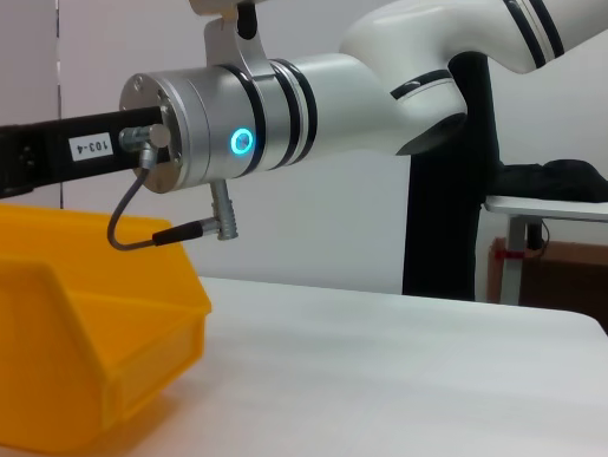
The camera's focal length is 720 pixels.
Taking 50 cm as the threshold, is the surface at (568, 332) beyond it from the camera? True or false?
True.
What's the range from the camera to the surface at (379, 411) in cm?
50.2 cm from the camera.
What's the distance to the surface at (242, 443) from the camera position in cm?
I'd estimate 45.0 cm.
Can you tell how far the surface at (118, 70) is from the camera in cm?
Around 82.2 cm.
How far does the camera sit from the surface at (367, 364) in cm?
Close to 59.0 cm.
